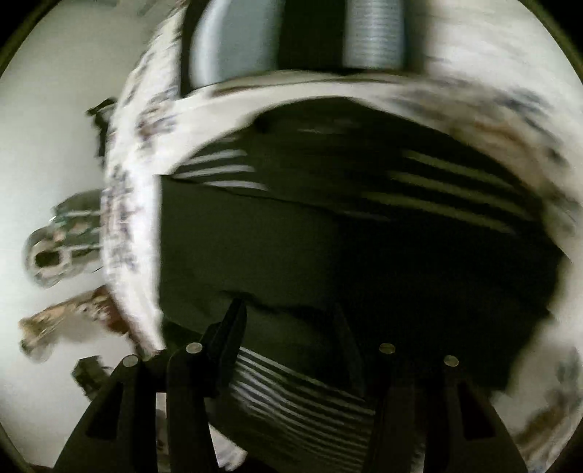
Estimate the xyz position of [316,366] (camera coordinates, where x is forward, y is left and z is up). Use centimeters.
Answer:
(18.3, -2.3, -11.3)

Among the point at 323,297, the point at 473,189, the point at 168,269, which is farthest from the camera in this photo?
the point at 168,269

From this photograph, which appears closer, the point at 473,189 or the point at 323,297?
the point at 473,189

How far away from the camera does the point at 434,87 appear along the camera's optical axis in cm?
10.9

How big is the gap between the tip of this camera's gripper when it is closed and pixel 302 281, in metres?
0.052

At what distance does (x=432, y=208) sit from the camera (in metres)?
0.127

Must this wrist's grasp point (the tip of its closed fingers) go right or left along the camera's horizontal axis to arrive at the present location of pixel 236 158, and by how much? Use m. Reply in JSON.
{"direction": "left", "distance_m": 0.055}

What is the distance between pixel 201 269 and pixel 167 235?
8.9cm

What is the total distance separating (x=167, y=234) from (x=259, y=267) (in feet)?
0.555

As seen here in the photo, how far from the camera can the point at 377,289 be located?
0.152 meters

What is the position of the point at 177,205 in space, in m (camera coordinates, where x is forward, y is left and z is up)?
(0.259, 0.149, 0.051)

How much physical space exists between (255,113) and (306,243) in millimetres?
134

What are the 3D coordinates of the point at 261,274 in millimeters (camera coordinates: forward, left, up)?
(200, 27, -28)

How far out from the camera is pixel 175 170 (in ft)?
0.847

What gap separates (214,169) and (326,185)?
12.8 cm

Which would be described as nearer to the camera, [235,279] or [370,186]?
[370,186]

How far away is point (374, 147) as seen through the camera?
0.141m

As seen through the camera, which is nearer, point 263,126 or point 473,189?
point 473,189

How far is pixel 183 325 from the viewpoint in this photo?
0.915 ft

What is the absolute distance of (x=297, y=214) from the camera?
17.6 centimetres

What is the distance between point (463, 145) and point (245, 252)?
0.677 feet

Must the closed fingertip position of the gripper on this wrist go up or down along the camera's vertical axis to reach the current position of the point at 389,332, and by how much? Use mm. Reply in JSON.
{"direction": "down", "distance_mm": 32}

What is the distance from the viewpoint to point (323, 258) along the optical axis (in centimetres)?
16.9

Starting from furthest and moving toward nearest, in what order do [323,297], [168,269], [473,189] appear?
[168,269] → [323,297] → [473,189]

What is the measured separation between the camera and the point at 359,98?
138 millimetres

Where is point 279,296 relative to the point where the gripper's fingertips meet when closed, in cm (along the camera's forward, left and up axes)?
(6.4, 1.1, -1.0)

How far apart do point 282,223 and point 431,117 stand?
0.483 feet
